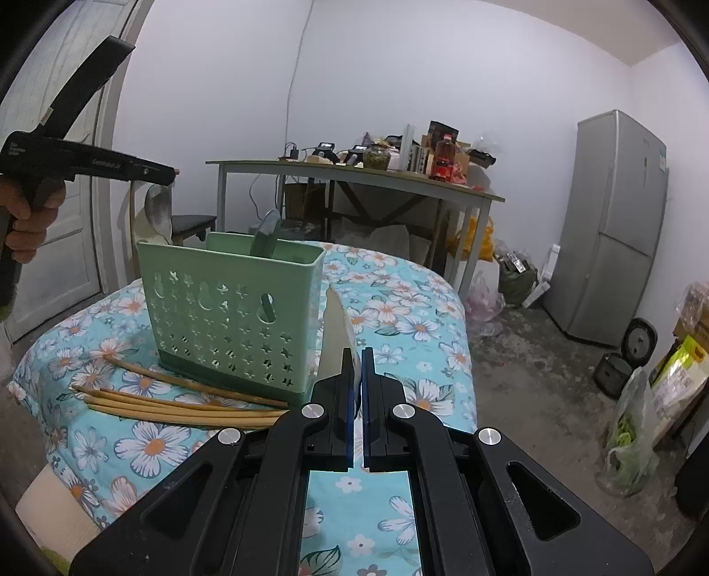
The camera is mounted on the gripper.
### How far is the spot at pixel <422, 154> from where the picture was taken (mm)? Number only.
1137

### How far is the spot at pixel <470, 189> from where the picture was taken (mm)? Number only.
744

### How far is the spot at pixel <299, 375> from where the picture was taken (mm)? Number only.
216

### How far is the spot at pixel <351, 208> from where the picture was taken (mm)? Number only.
1906

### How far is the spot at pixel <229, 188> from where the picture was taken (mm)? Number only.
1730

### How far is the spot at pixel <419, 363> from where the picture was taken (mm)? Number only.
303

